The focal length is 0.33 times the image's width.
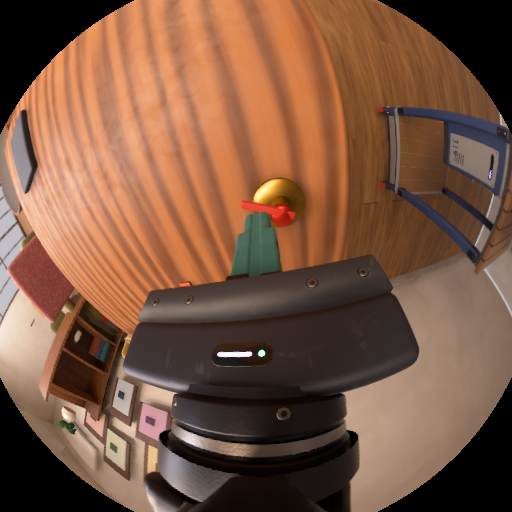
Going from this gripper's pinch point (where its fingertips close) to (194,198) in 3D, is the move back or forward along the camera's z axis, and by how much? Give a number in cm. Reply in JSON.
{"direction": "forward", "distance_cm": 8.4}

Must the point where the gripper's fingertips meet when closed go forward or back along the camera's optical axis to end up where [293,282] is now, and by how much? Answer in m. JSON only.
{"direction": "back", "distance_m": 0.088}

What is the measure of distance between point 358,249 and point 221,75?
1.43 meters

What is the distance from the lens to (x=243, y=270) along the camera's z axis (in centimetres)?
9.1

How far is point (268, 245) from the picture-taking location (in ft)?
0.34

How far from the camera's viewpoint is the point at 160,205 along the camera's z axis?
238mm

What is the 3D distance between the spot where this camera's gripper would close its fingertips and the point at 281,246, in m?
0.15

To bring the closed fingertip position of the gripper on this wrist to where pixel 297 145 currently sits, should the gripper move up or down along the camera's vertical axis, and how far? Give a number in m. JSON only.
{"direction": "up", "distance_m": 0.113}

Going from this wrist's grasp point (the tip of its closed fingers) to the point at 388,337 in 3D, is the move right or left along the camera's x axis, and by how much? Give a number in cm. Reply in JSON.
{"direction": "right", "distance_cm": 3.6}

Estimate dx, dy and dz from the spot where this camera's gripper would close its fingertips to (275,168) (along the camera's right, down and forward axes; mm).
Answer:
(23, -87, 57)

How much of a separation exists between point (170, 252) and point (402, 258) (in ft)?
6.35

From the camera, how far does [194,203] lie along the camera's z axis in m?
0.24

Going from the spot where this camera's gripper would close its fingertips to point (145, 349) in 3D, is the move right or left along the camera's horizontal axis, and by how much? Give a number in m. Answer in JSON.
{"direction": "left", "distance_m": 0.046}

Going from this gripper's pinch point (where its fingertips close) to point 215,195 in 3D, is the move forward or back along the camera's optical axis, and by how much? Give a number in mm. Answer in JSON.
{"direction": "forward", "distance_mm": 82}

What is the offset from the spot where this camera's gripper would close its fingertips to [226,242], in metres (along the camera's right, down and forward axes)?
(-0.053, 0.007, 0.137)

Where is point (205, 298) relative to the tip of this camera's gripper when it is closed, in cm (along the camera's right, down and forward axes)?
(-2.3, 4.7, -8.4)

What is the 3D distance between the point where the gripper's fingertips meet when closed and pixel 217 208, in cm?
12.1

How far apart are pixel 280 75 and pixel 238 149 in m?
0.12

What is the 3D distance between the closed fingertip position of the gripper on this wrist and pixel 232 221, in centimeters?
12.0

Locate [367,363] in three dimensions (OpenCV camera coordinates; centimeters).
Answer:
(3.0, 2.9, 3.2)
